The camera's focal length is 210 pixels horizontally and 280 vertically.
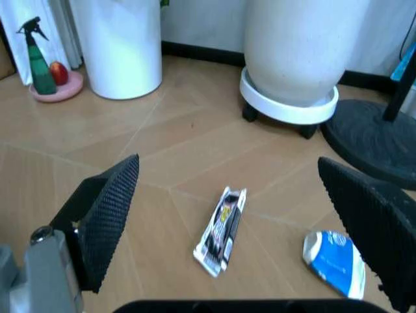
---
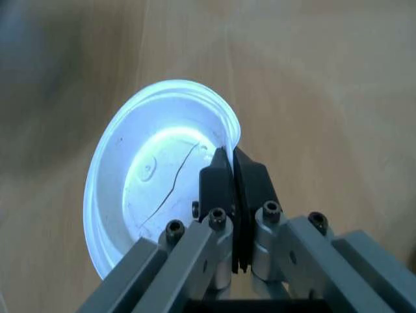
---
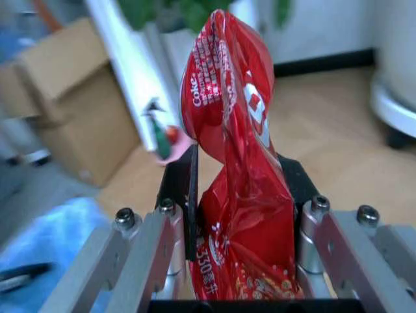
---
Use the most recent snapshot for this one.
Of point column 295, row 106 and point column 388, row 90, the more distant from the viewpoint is point column 295, row 106.
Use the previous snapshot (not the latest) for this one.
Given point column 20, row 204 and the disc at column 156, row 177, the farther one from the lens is point column 20, row 204.
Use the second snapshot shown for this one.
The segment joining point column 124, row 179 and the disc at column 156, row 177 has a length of 2.4 centimetres.
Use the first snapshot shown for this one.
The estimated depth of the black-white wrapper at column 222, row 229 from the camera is 51.8 centimetres.
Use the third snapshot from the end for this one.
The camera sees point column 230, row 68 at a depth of 122.1 centimetres.
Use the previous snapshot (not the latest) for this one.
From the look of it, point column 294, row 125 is 27.9 centimetres from the camera.
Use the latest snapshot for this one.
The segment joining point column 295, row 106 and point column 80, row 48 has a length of 99.7 centimetres.
